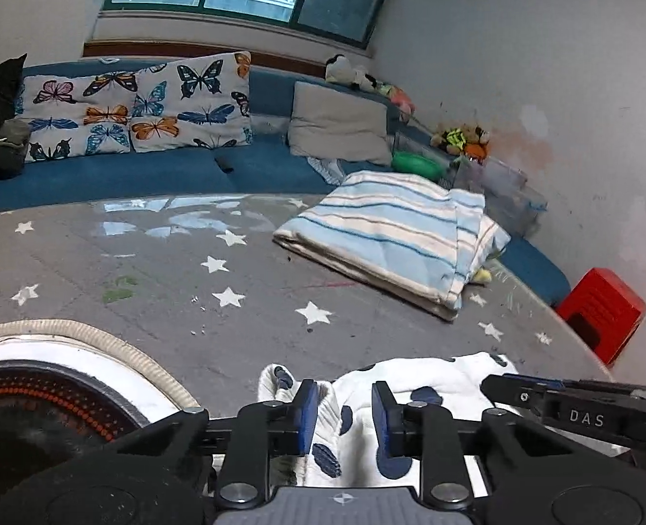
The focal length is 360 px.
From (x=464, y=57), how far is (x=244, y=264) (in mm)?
2191

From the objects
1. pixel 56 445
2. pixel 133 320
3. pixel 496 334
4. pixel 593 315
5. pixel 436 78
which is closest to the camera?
pixel 56 445

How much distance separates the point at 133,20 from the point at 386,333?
247.9 cm

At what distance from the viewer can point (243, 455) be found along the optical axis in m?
0.07

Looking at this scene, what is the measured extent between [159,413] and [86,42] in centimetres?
220.0

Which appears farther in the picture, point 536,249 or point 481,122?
point 481,122

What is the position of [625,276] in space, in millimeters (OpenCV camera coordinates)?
(1292, 24, 1151)

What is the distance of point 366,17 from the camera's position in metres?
2.50

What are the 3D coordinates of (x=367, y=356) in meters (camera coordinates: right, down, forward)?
(0.034, 0.071, 0.265)

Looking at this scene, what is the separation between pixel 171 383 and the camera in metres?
0.20

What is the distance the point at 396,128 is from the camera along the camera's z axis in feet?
7.05

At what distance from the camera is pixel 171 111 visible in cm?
146.4

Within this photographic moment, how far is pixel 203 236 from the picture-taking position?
0.34 metres

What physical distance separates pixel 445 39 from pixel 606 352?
2.04m

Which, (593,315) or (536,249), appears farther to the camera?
(536,249)

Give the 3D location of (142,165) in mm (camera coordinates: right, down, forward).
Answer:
(-694, -386, 1237)

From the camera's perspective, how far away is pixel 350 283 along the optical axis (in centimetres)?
34.1

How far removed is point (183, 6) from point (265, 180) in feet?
5.73

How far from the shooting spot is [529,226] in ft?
5.14

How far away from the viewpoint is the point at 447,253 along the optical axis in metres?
0.35

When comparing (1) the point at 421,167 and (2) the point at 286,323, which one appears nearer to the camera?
(2) the point at 286,323

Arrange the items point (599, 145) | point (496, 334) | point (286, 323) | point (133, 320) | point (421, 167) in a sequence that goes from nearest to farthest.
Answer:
point (133, 320)
point (286, 323)
point (496, 334)
point (599, 145)
point (421, 167)

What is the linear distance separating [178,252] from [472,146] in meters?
1.89
